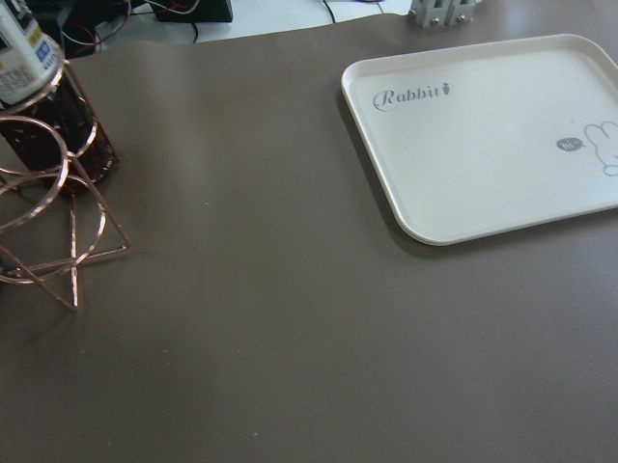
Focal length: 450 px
closer to camera: pixel (398, 143) or pixel (307, 40)? Answer in JSON.

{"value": "pixel (398, 143)"}

Distance of pixel (65, 328) from the lens? I need it in inches. Answer in JSON.

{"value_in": 13.0}

If you stretched a string from pixel (120, 177) straight to pixel (398, 143), how long would it be? I need it in inches. Answer in JSON.

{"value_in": 10.2}

Compute the norm of the vector from pixel (65, 328) to pixel (34, 301). I need it in inches. Answer in JSON.

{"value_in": 1.4}

So how far is pixel (396, 242) from pixel (307, 40)? I need it in inches. Answer in JSON.

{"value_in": 10.6}

what is distance of pixel (120, 177) to the camera
I need it in inches. Answer in JSON.

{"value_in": 15.7}

How much distance separates the camera from pixel (34, 301)? I need it in inches. Answer in JSON.

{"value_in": 13.3}

